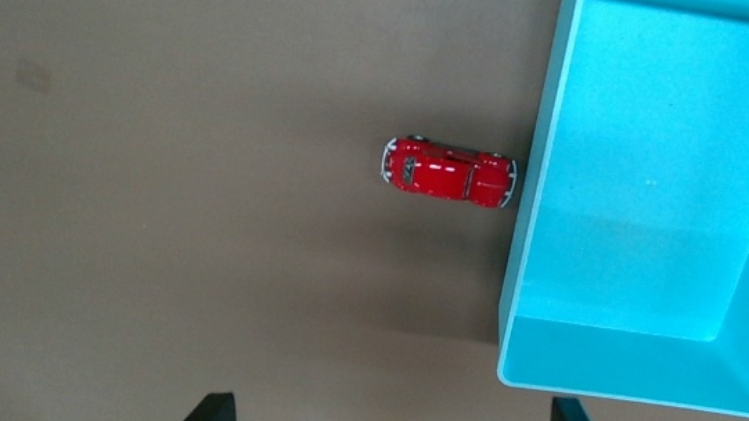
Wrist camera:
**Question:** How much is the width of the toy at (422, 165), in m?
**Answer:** 0.045 meters.

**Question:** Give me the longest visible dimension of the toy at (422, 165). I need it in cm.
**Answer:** 11.7 centimeters.

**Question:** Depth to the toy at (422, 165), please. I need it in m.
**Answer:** 0.441 meters.

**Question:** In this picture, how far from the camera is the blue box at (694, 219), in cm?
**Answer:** 48.7 centimeters.

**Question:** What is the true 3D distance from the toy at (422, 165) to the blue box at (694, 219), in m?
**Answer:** 0.255 meters.

